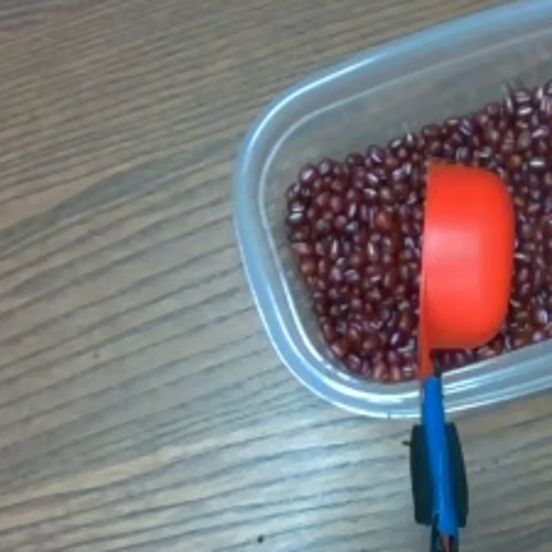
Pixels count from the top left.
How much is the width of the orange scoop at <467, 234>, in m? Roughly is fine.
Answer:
0.03 m
